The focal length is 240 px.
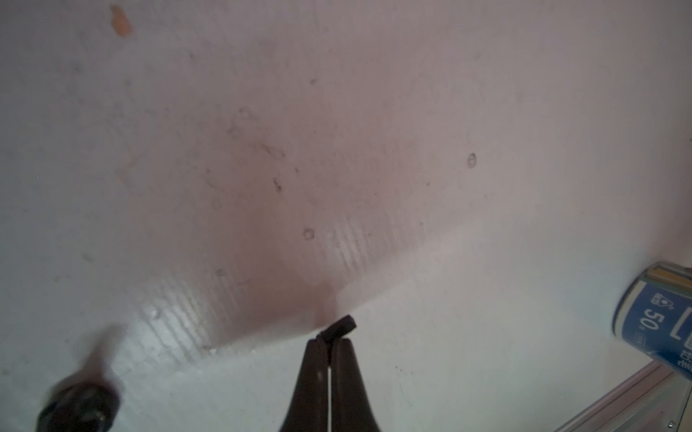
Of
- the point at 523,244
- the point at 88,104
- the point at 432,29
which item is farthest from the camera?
the point at 523,244

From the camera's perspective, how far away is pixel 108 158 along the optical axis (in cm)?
7.0

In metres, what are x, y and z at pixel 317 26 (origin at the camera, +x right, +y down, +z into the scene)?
(-0.005, -0.056, 0.077)

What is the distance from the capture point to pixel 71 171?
68 mm

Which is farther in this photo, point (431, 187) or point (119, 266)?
point (431, 187)

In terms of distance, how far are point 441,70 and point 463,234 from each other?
0.229 feet

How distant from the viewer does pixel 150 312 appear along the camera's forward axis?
8.4 centimetres

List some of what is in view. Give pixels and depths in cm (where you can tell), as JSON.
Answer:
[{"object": "blue can", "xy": [659, 325]}, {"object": "wing nut", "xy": [340, 326], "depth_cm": 10.8}]

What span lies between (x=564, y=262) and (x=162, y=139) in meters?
0.217

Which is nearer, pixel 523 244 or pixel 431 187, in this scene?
pixel 431 187

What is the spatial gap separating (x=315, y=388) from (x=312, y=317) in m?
0.037

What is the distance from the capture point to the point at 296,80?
0.079 metres

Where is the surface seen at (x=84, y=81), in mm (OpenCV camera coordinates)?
(-66, -33, 64)

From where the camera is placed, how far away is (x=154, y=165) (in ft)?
0.241

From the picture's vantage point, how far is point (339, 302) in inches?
4.23

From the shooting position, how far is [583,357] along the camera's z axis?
0.194 metres

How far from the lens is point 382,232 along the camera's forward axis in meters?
0.104
